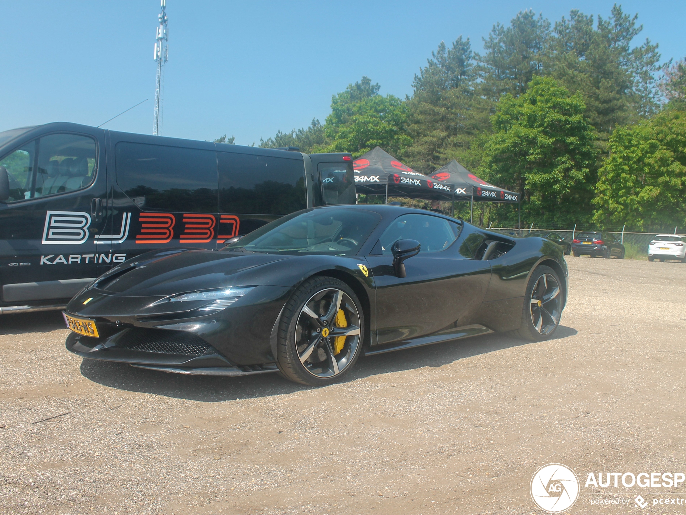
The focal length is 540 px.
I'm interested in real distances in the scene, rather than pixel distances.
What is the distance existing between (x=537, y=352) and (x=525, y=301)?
1.63 feet

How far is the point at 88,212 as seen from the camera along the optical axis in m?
5.33

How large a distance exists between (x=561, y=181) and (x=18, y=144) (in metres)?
37.1

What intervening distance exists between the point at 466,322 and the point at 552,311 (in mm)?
1407

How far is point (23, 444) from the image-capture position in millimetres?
2323

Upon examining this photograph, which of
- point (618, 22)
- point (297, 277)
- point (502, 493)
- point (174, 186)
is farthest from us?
point (618, 22)

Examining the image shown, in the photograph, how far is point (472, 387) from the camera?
351 cm

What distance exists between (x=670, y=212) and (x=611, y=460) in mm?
34612

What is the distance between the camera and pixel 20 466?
2106 mm

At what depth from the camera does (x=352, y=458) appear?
2348mm

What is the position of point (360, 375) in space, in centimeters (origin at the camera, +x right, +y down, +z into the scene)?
(12, 80, 366)

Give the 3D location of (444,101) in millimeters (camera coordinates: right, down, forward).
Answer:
(10020, -15438, 53582)

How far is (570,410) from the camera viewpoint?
3.13 m

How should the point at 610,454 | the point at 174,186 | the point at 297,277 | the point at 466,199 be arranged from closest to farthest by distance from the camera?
the point at 610,454
the point at 297,277
the point at 174,186
the point at 466,199

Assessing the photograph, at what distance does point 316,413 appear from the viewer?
2872 mm

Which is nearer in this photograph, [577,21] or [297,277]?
[297,277]

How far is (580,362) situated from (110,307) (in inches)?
140

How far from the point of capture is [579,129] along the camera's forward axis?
1452 inches

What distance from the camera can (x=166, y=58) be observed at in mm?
28505

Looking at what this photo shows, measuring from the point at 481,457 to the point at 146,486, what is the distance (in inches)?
56.2

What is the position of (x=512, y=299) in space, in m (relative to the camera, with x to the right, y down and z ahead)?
(1.49, 0.37, 4.77)

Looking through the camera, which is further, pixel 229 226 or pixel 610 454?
pixel 229 226

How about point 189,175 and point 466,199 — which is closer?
point 189,175
